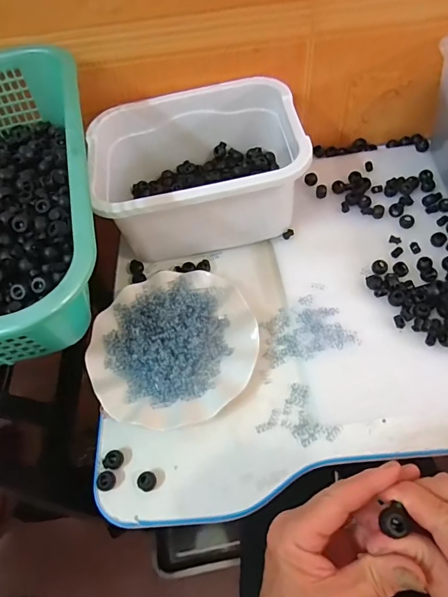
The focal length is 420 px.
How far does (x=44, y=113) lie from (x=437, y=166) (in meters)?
0.523

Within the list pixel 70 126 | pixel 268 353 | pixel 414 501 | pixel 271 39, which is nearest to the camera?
pixel 414 501

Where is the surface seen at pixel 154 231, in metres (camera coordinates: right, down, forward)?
(-0.085, -0.082, 0.512)

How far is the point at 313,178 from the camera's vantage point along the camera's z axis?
0.575 meters

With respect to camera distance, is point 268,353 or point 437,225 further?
point 437,225

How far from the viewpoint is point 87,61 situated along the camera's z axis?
51.6 centimetres

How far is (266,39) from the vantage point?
51.3 cm

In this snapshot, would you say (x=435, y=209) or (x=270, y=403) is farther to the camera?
(x=435, y=209)

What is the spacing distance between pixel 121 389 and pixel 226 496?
15.0 centimetres

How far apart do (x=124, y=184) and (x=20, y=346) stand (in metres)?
0.325

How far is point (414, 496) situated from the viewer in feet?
0.850

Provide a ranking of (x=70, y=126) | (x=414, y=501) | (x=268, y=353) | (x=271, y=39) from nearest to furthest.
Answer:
1. (x=414, y=501)
2. (x=70, y=126)
3. (x=268, y=353)
4. (x=271, y=39)

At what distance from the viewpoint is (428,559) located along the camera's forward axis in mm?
250

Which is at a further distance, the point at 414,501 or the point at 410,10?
the point at 410,10

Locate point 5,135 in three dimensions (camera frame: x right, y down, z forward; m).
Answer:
(-0.272, -0.203, 0.522)

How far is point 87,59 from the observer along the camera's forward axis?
0.516 metres

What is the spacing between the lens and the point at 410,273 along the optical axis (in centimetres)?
48.5

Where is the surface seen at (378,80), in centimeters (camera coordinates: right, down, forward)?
(20.3, -28.7, 55.3)

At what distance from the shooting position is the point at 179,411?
0.420m

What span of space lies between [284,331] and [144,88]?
1.203 ft

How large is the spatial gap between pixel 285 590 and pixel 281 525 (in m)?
0.036

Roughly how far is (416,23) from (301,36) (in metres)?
0.136

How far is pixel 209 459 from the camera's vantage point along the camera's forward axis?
0.408 metres
